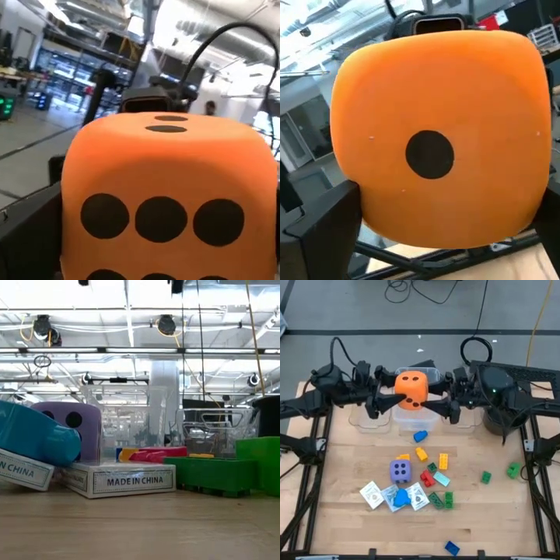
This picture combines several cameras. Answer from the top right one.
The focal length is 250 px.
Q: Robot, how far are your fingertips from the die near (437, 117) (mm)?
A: Approx. 38 millimetres.
